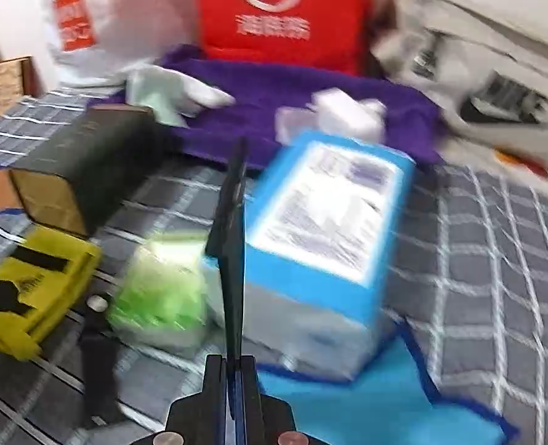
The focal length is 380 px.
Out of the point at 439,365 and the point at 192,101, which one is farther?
the point at 192,101

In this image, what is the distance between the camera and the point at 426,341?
0.697 ft

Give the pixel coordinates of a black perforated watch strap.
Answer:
(232,244)

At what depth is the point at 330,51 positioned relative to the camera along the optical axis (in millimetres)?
454

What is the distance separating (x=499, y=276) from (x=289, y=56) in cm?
37.6

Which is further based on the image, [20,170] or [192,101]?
[192,101]

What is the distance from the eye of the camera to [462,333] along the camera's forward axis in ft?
0.697

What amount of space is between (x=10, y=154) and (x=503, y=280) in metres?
0.532

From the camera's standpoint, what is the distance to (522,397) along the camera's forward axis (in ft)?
0.574

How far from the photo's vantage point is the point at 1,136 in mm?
428

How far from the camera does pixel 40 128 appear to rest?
438 mm

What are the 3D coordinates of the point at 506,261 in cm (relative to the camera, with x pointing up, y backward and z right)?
(-2.4, -26.0, 18.5)

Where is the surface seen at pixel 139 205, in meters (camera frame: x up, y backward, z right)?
(0.016, -0.306, -0.112)

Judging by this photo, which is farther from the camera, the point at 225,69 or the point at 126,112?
the point at 225,69

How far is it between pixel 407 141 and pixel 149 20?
38.0 cm

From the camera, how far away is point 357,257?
0.188m

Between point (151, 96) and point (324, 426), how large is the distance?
0.340m

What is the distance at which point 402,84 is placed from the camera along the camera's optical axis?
433 millimetres
